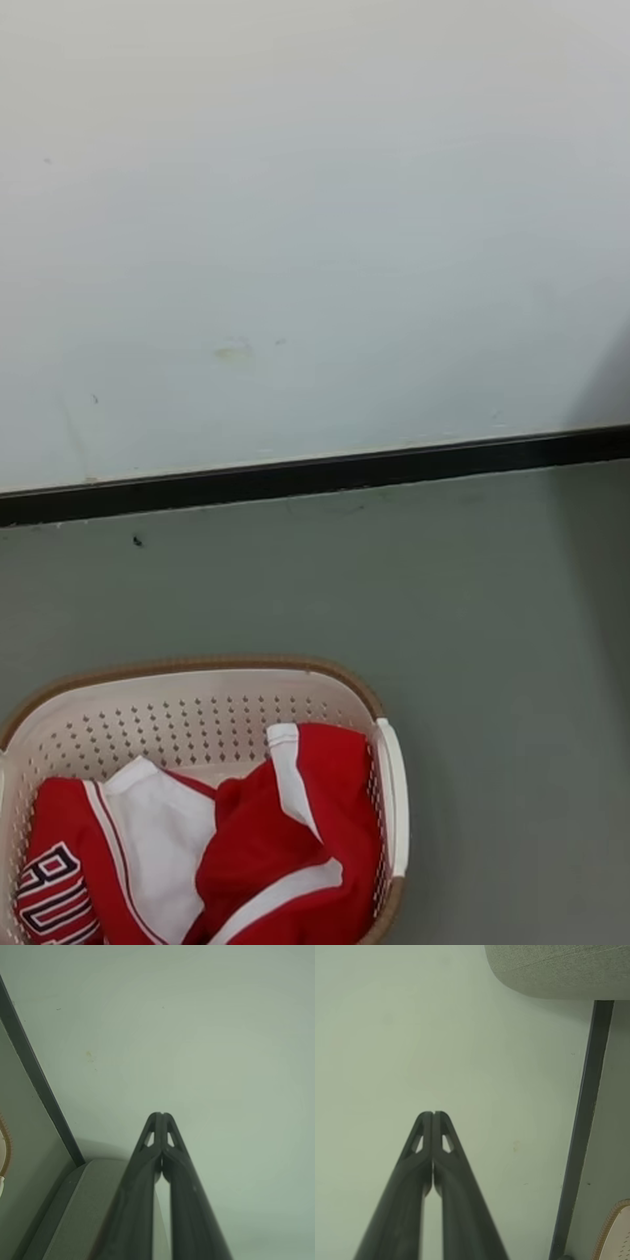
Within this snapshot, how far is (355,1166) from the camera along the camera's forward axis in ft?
2.010

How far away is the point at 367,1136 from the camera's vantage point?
1.945 ft

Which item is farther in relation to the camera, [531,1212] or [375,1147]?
[531,1212]

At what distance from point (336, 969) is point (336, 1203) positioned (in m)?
0.549

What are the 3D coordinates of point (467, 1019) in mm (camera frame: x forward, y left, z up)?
(553, 12, 175)

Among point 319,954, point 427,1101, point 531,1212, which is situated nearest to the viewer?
point 319,954

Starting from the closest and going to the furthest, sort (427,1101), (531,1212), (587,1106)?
(427,1101), (587,1106), (531,1212)

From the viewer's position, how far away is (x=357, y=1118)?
57.1cm

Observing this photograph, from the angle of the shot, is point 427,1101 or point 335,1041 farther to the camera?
point 427,1101

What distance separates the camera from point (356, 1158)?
606 millimetres

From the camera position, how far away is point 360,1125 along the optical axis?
57.9 centimetres

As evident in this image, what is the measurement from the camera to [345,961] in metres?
0.460

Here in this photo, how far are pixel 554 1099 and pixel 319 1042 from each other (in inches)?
21.69

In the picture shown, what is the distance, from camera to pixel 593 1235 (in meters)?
0.736

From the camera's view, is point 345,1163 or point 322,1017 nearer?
point 322,1017

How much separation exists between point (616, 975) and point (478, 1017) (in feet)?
1.172

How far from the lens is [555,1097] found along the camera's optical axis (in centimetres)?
67.1

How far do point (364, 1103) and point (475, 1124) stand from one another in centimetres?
26.9

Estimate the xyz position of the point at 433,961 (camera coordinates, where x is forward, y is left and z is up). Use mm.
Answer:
(499, 74, 270)

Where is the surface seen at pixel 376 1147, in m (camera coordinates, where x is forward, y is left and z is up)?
(0.609, 0.232, -0.108)

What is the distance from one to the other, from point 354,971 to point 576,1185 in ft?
2.561

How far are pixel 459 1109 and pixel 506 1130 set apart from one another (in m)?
0.138

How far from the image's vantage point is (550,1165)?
0.746 meters
